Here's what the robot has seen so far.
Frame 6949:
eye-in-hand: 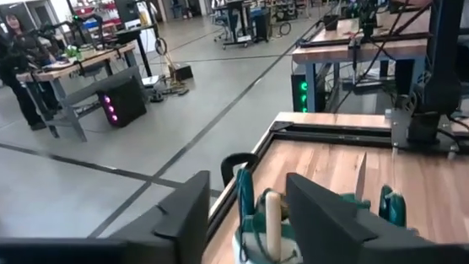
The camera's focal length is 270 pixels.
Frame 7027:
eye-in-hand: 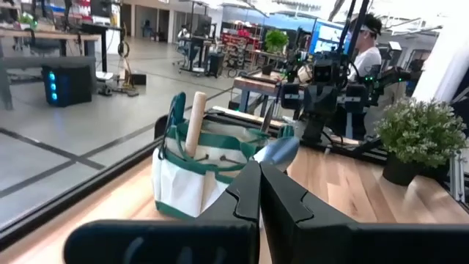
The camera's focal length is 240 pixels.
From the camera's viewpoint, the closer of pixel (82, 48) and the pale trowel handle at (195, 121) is the pale trowel handle at (195, 121).
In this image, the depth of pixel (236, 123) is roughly 0.82 m.
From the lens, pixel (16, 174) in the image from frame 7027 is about 1.67 m away.
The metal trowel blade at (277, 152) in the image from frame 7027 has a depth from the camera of 0.35 m.
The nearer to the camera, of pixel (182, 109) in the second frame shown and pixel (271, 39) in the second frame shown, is pixel (182, 109) in the second frame shown.
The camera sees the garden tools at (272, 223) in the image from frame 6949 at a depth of 0.33 m.
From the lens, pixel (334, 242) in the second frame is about 0.04 m away.
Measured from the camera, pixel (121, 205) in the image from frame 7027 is 0.39 m away.
